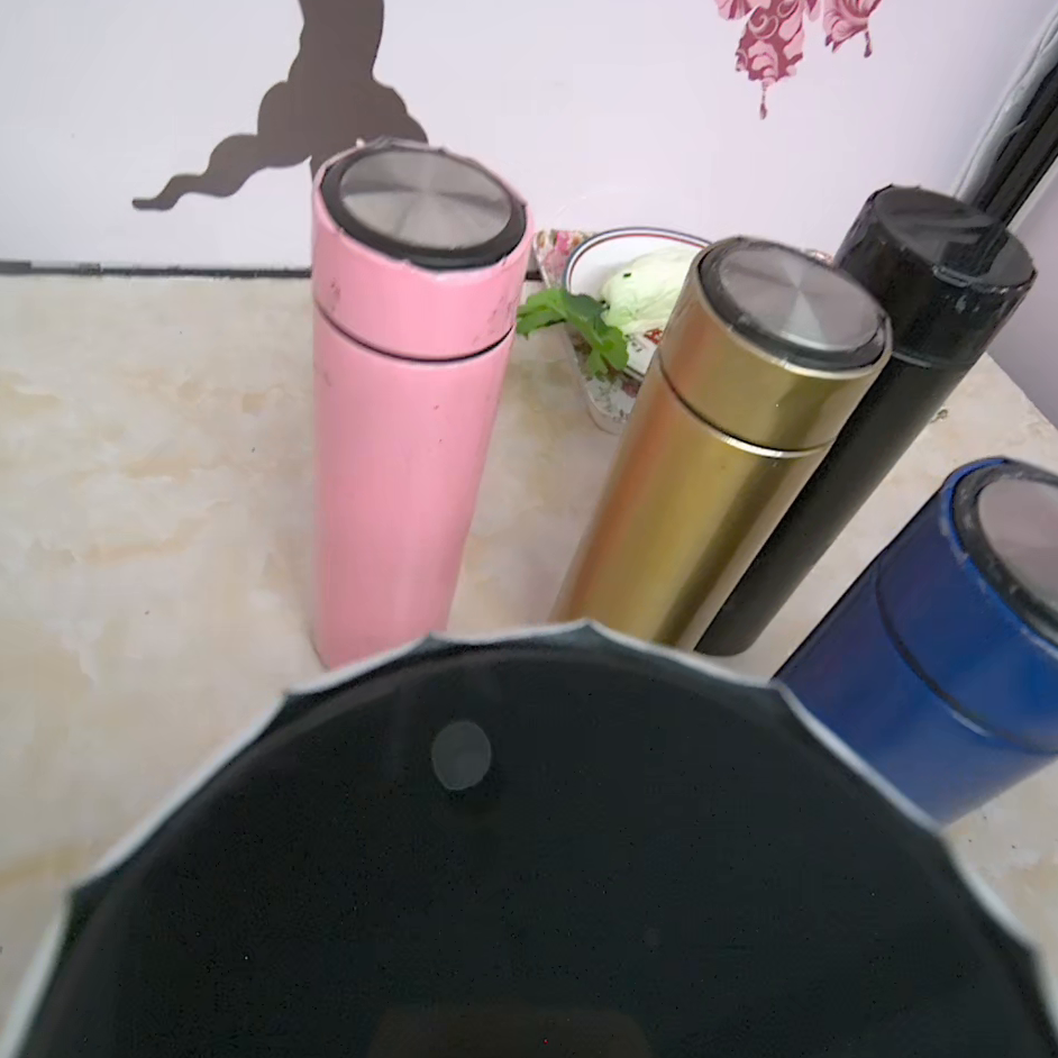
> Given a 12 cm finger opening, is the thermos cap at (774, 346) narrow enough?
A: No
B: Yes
B: Yes
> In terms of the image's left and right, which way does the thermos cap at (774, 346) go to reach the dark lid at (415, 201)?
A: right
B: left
B: left
